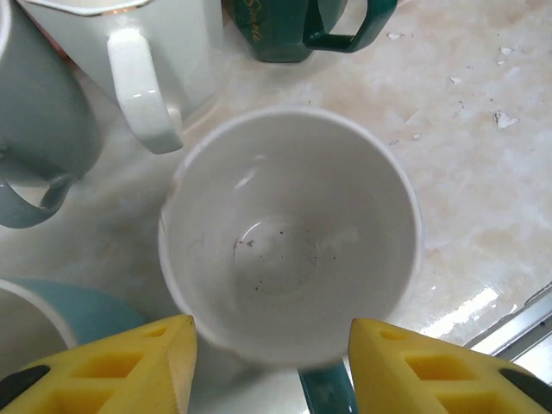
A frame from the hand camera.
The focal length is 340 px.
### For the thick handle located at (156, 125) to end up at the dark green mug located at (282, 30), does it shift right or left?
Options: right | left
right

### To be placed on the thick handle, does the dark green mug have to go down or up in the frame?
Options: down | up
down

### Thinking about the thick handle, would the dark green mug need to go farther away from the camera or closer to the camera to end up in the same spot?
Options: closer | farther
closer

